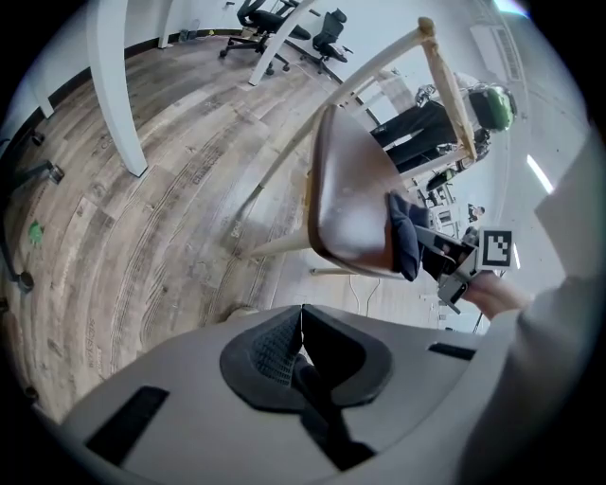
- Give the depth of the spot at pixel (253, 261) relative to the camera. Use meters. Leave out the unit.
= 0.491
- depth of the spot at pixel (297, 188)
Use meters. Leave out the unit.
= 0.677
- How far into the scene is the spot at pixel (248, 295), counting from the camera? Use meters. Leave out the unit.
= 0.456
